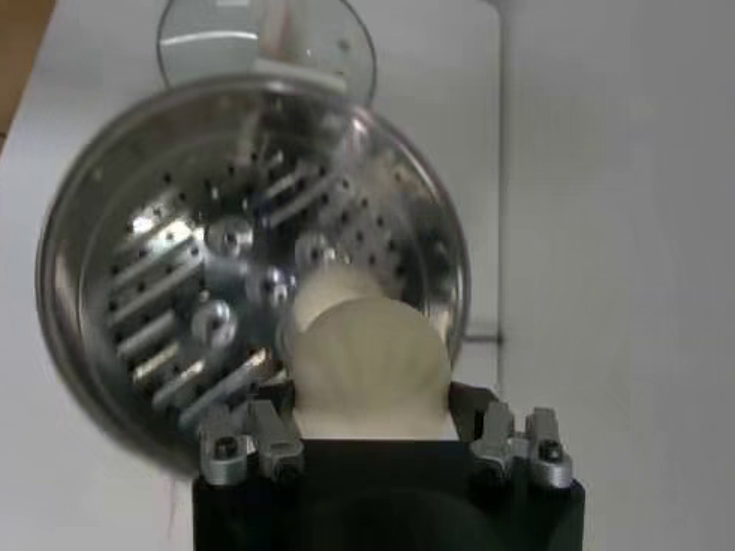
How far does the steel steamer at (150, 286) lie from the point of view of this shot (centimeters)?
38.2
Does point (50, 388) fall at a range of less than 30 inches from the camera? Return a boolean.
True
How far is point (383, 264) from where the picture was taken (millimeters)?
433
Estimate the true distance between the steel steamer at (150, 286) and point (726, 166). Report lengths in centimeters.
43.7
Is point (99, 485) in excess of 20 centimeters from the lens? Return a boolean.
True
